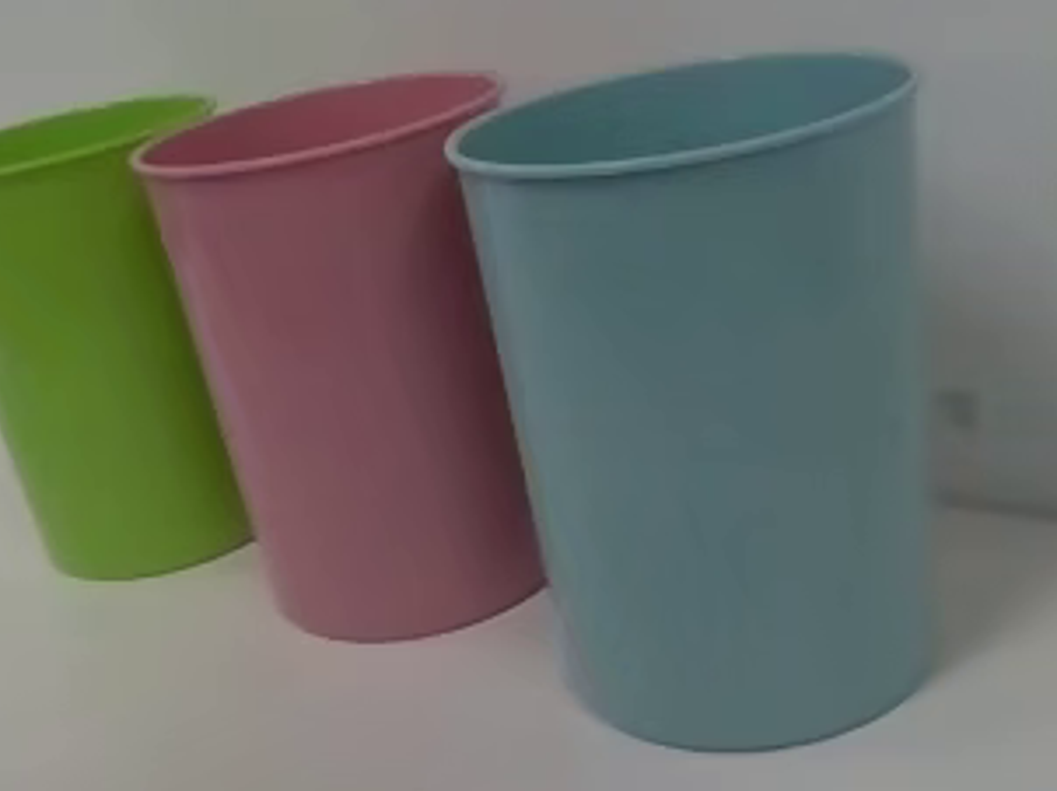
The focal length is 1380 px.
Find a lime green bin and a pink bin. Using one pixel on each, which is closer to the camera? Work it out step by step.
Lime green bin: at (82, 330), depth ≈ 67.2 cm
Pink bin: at (355, 358), depth ≈ 56.5 cm
Compare the depths: 56.5 < 67.2
Closer to the camera: pink bin
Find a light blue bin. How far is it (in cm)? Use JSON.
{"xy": [719, 386], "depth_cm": 44.6}
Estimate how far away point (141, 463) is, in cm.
70.5
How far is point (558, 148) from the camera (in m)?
0.543
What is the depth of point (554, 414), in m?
0.480
